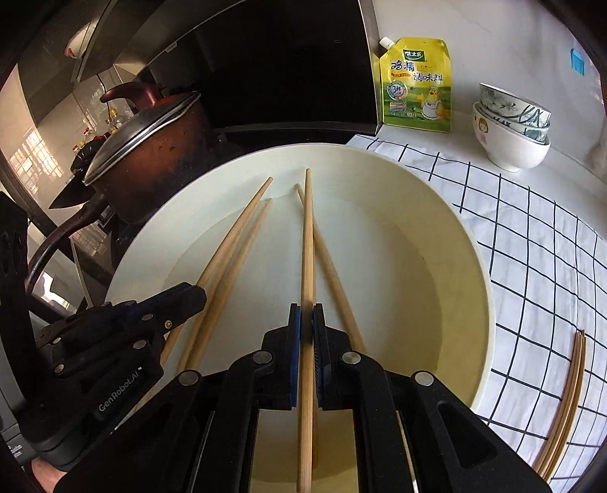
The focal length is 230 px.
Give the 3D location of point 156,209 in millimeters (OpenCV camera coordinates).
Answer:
(-168, -55, 221)

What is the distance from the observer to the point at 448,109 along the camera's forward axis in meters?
0.275

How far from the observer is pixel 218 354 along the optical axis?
16.3 centimetres

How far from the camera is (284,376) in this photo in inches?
2.85

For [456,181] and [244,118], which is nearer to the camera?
[456,181]

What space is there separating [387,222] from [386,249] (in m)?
0.028

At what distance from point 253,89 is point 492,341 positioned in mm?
517

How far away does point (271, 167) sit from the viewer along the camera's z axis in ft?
0.714

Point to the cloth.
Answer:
(531, 235)

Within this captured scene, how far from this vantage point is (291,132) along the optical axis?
40.2 centimetres

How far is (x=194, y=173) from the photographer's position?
231 mm

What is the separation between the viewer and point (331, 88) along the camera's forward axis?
0.310 metres

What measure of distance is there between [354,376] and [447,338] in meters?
0.095

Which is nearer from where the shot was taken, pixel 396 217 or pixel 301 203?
pixel 396 217

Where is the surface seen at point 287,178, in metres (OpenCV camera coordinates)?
(-0.017, -0.081, 0.227)

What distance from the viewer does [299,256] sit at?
0.197 metres

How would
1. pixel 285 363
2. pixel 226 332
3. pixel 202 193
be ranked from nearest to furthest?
pixel 285 363 → pixel 226 332 → pixel 202 193

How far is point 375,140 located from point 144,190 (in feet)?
1.003
